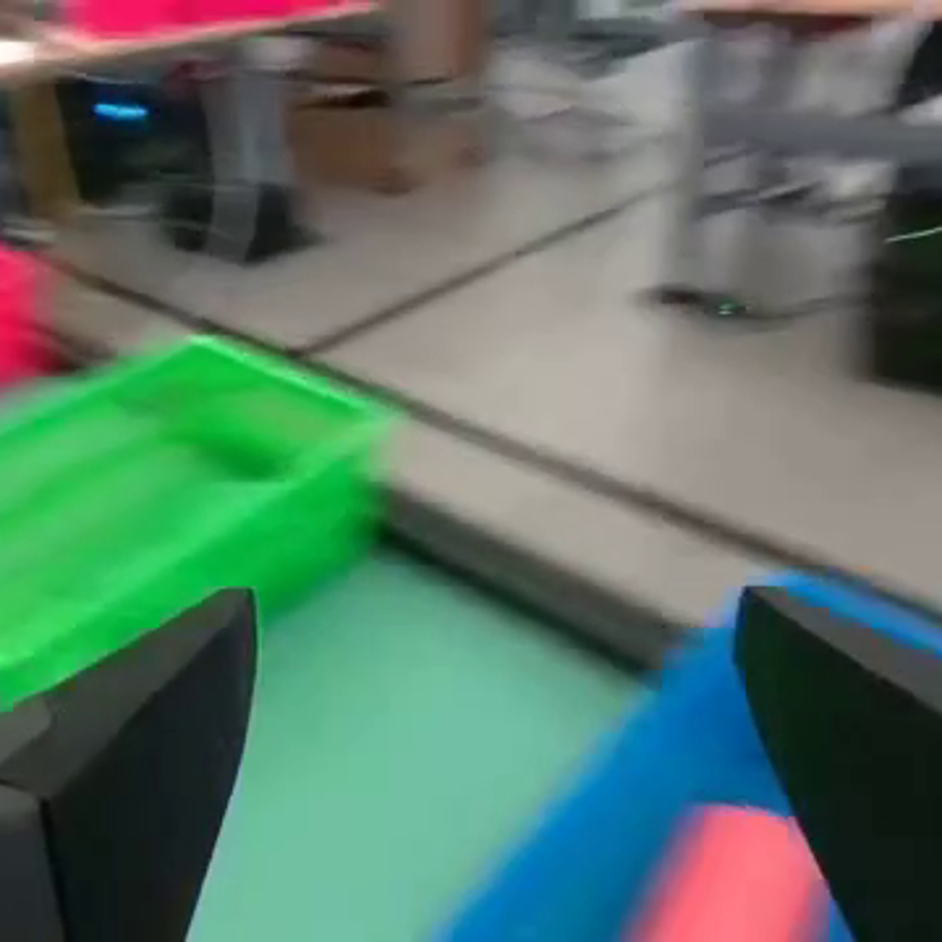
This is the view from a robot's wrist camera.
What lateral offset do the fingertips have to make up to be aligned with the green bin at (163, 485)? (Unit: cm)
11 cm left
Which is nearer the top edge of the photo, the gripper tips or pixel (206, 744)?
the gripper tips
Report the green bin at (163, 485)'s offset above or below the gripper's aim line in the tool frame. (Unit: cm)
7 cm down
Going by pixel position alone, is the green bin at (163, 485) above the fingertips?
yes
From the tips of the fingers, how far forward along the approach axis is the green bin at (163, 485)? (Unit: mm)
about 219 mm
